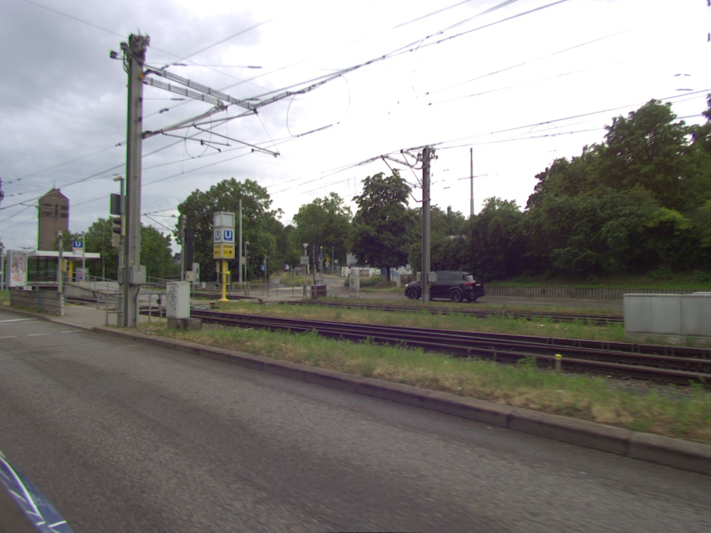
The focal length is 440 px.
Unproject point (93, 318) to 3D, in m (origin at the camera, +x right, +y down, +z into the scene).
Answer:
(-9.12, 1.78, 15.89)

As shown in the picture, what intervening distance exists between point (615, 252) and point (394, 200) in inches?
913

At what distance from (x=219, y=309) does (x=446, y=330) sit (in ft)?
38.3

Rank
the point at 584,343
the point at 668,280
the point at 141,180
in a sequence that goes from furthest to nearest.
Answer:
1. the point at 668,280
2. the point at 141,180
3. the point at 584,343

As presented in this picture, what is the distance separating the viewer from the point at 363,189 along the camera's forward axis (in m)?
48.0

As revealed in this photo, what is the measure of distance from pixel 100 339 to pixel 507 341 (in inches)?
367

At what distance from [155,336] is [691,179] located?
41903mm

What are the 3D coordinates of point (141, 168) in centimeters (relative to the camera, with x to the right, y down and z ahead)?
(-602, -269, 1272)

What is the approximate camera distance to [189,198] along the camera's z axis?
65300 mm

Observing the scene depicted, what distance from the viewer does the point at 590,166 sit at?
33810 millimetres

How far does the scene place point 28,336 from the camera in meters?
11.5

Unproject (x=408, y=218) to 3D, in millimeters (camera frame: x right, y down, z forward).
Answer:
(5220, -4587, 43485)

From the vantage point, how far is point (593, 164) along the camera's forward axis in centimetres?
3367

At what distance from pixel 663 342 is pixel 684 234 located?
62.5 ft

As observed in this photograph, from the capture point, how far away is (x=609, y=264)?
26276 millimetres

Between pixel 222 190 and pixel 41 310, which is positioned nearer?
pixel 41 310

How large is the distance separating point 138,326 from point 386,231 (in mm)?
34093

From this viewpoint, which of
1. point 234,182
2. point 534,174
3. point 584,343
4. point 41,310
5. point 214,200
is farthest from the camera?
point 214,200

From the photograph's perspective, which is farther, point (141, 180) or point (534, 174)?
point (534, 174)

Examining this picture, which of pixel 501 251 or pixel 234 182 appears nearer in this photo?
pixel 501 251

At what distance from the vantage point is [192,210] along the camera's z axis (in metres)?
63.1

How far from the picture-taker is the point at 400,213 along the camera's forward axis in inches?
1773

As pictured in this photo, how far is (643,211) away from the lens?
79.7ft
